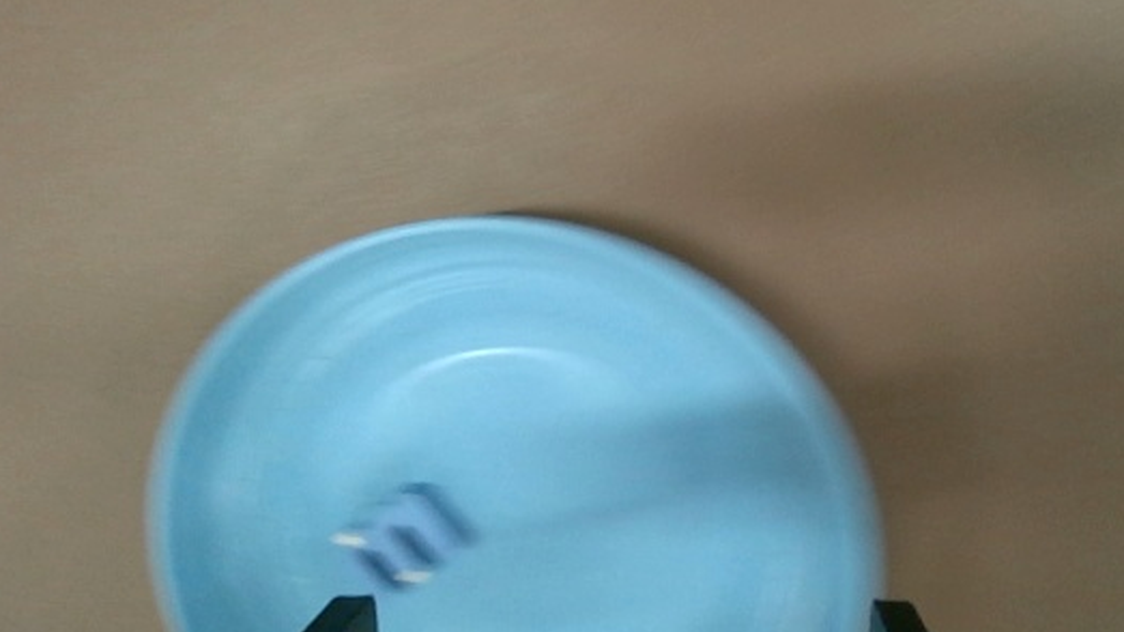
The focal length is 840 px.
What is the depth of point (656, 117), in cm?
22.2
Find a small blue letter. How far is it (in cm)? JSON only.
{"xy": [411, 536], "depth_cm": 24.2}
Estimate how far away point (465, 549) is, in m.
0.251
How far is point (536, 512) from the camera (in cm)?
24.7
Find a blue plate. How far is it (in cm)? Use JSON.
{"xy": [690, 450], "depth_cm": 23.9}
